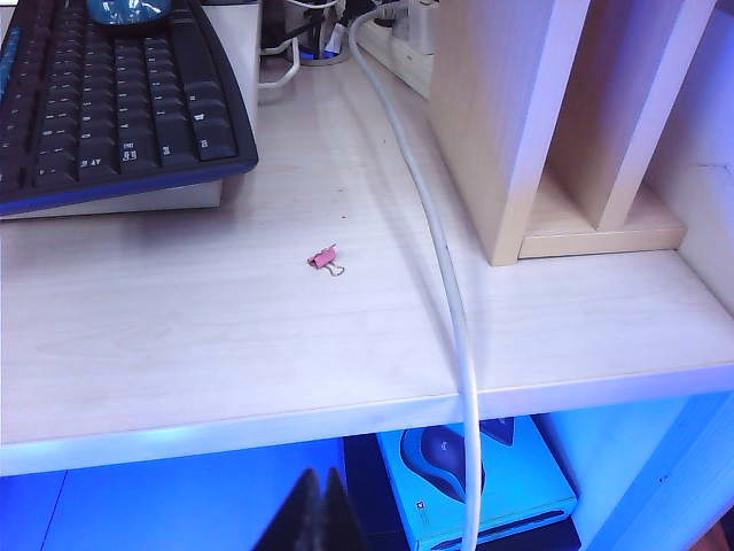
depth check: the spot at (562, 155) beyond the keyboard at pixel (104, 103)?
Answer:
Yes
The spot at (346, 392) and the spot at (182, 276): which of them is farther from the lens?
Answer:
The spot at (182, 276)
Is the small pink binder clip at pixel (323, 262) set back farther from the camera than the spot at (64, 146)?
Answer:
Yes
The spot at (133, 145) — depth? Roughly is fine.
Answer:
Around 27 cm
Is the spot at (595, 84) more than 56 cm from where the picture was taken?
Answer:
No
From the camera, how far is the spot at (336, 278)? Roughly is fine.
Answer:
Around 31 cm
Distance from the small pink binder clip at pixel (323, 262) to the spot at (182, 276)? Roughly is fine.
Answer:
Around 8 cm
